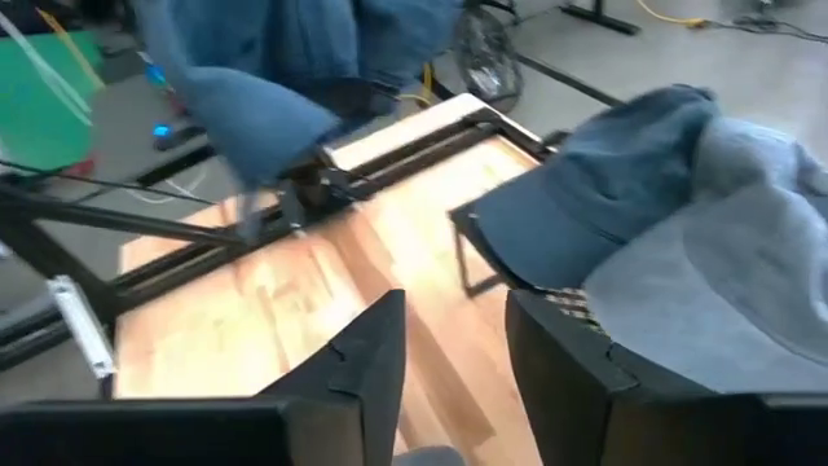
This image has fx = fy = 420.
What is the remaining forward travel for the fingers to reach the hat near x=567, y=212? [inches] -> 9.6 inches
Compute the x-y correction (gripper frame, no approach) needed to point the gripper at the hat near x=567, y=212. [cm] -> Right: 11.2 centimetres, down: 5.2 centimetres
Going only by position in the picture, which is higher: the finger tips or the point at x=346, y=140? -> The point at x=346, y=140
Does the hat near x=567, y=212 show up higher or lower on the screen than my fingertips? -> Higher
